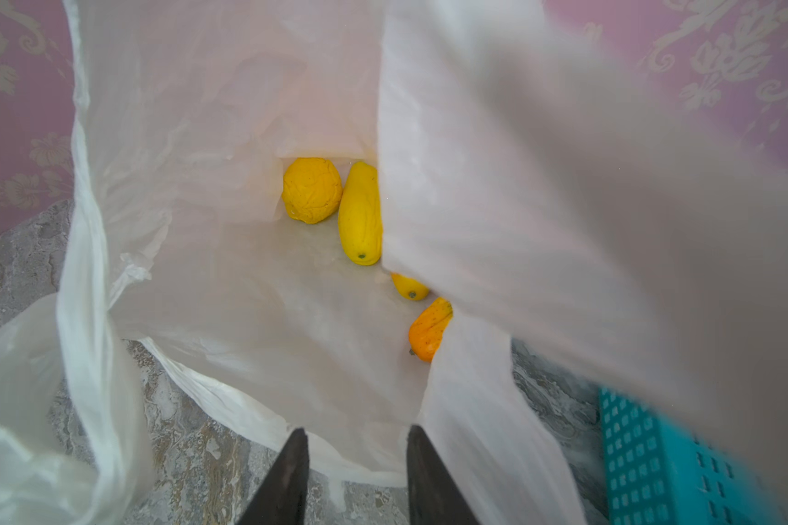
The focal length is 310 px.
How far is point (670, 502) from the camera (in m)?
0.164
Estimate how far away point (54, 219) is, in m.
0.373
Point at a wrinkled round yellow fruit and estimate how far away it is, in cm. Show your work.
Location: (311, 180)
Edges: (283, 187), (342, 194)
Apparent span = sqrt((342 - 283)^2 + (194 - 187)^2) = 59 px
True span: about 6.6 cm
Depth = focal length * true span / apparent span = 310 * 6.6 / 59 = 34.7 cm
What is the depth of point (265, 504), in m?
0.068
